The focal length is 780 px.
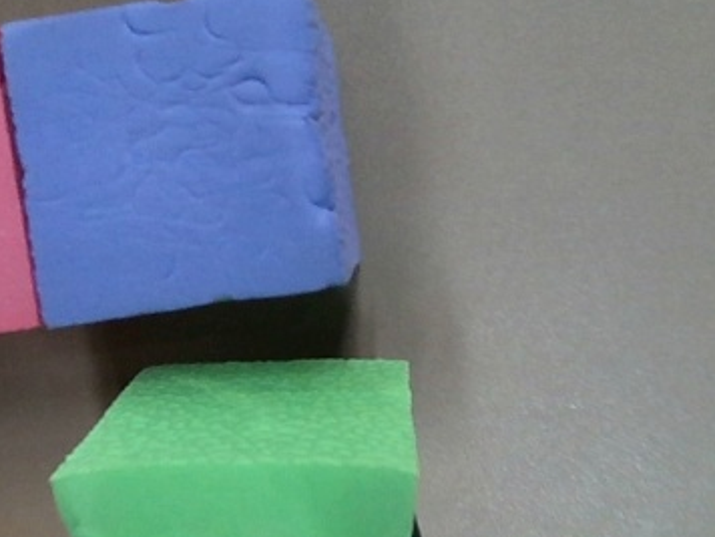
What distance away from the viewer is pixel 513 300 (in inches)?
8.01

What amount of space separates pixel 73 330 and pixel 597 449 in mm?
142

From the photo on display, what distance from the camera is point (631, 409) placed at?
20.5cm

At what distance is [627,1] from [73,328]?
167 millimetres

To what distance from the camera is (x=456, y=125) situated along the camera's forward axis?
7.89 inches

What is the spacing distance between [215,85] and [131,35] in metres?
0.018

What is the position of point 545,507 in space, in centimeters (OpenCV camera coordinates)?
(4.9, 6.2, 20.7)

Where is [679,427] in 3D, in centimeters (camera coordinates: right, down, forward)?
(8.2, 4.0, 20.5)

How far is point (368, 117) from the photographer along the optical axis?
7.90 inches

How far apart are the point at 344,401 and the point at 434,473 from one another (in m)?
0.076

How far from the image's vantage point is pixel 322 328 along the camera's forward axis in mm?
205

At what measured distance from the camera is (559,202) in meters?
0.201

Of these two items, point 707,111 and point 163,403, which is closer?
point 163,403

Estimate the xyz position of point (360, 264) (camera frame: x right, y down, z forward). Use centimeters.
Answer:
(0.0, -0.1, 20.4)

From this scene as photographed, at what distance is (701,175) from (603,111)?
0.029 meters

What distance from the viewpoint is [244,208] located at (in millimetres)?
137

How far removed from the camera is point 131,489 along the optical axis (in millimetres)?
119

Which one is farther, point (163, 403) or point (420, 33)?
point (420, 33)

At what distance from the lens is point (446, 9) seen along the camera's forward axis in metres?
0.198

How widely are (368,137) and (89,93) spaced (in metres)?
0.082

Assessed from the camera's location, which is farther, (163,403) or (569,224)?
(569,224)
